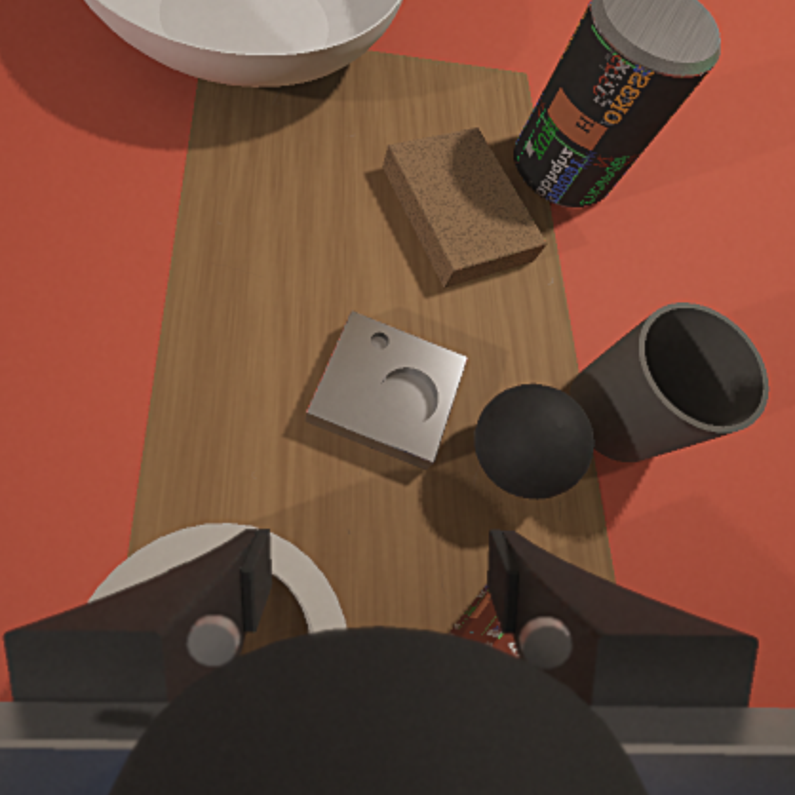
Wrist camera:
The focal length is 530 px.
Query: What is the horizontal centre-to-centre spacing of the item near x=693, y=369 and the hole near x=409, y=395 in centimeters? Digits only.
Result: 12.9
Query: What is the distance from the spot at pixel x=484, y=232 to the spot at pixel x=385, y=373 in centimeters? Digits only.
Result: 11.1
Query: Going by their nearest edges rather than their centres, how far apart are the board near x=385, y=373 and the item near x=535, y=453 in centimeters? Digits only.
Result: 1.5
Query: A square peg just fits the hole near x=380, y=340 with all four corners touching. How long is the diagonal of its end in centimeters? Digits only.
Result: 1.0
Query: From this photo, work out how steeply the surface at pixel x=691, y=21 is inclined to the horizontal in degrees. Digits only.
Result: 0
